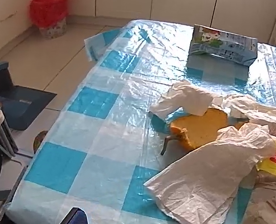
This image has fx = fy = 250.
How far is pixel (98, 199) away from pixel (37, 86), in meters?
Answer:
1.001 meters
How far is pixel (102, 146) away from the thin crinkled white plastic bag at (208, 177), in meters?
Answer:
0.122 meters
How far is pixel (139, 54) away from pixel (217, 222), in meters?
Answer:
0.323 meters
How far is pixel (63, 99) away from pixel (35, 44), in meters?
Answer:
0.618 meters
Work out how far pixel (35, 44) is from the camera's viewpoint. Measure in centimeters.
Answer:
141.2 centimeters
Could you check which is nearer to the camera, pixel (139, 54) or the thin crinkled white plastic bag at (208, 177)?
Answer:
the thin crinkled white plastic bag at (208, 177)
